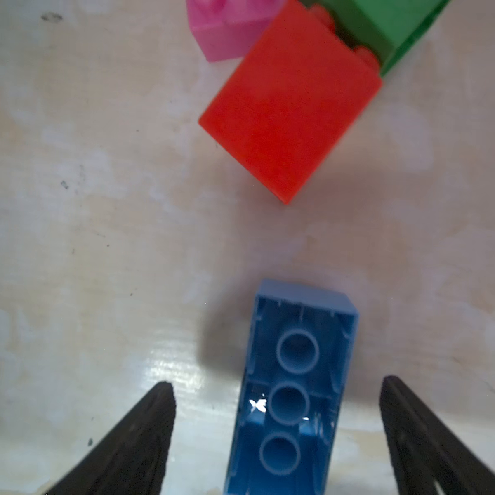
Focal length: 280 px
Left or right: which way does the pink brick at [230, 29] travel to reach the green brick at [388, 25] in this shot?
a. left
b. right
b
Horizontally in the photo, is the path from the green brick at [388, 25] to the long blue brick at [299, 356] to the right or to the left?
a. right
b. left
b
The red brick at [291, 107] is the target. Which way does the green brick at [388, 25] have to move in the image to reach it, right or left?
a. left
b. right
a
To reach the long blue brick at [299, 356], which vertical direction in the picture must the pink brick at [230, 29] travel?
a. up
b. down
b
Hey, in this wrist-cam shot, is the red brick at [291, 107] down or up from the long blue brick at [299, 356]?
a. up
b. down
a
